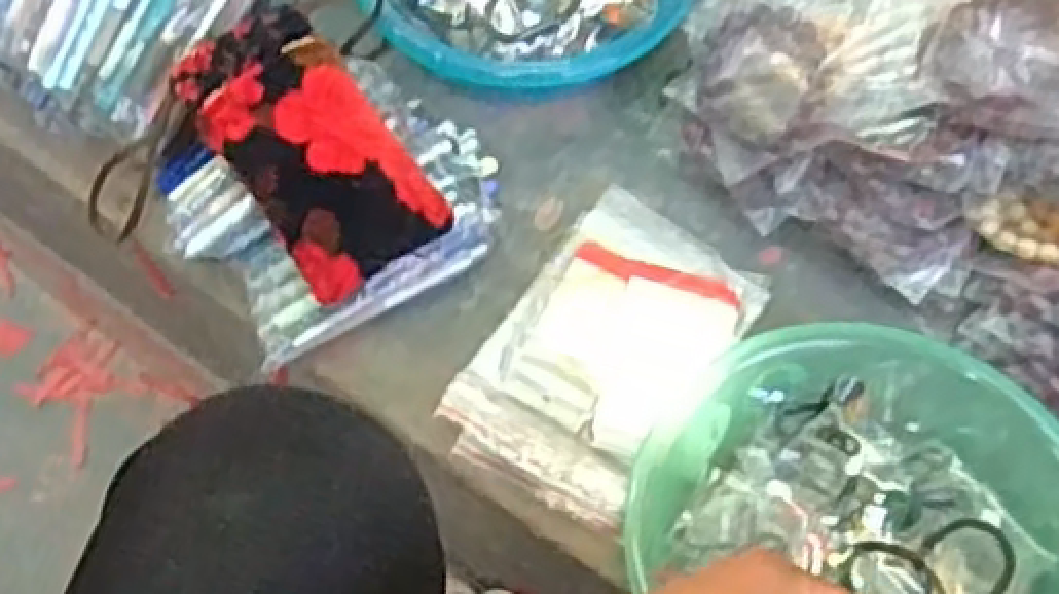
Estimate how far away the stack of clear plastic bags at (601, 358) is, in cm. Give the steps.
Opposite edges: (678, 225), (508, 483)
Real size ≈ 18.1 cm
Apparent size = √((678 - 508)² + (483 - 225)²) = 309 px
Focal length ≈ 1220 px
Distance from the camera = focal length × real size / apparent size = 1220 × 18.1 / 309 = 71.5 cm
